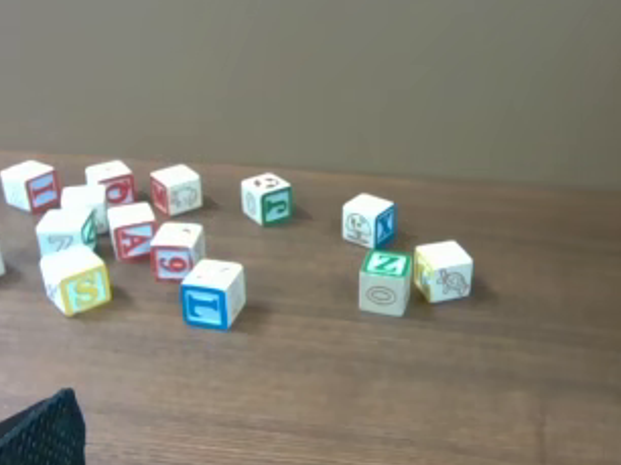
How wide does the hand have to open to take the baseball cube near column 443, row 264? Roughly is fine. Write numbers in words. thirty-nine millimetres
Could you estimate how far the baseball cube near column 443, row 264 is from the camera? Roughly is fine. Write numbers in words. four hundred forty-four millimetres
